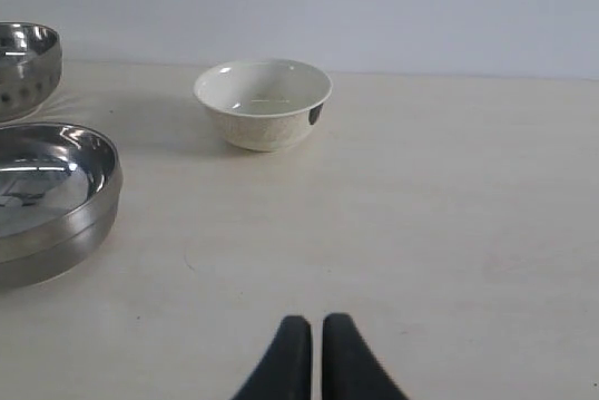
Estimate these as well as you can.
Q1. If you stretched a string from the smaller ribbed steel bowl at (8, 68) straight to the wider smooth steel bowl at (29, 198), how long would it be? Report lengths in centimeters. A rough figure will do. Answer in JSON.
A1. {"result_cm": 17}

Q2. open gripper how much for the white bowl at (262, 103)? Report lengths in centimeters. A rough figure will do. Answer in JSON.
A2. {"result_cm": 10}

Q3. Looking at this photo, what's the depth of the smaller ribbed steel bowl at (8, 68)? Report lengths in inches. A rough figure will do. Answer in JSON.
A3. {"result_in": 20}

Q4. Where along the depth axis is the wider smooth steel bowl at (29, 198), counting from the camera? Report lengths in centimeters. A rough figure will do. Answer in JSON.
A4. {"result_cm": 41}

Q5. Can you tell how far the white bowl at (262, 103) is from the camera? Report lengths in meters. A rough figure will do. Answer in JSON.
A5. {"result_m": 0.56}

